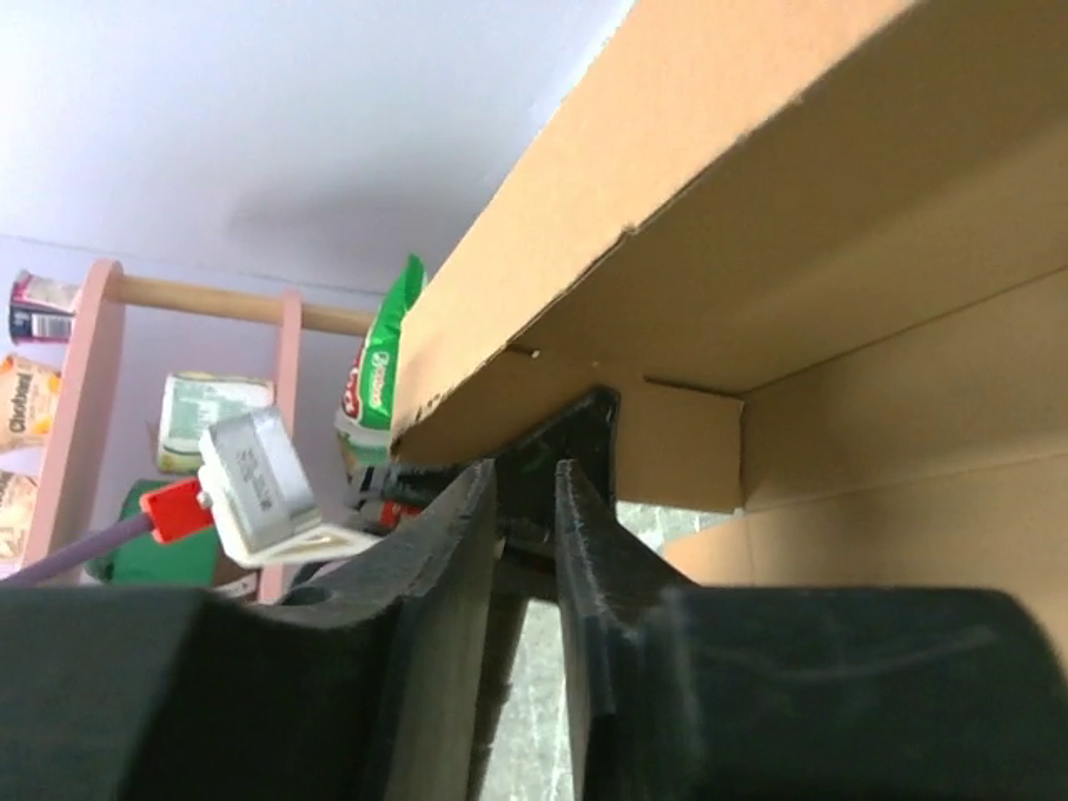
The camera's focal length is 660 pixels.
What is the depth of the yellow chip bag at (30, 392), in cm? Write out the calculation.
Real span ≈ 7.7 cm
Edges: (30, 361), (30, 446)
Apparent span = 446 - 361 = 85 px
Depth = focal length * real span / apparent span = 660 * 7.7 / 85 = 59.8 cm
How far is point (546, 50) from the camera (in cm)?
55.0
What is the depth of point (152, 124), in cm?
60.2
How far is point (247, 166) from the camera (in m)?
0.668
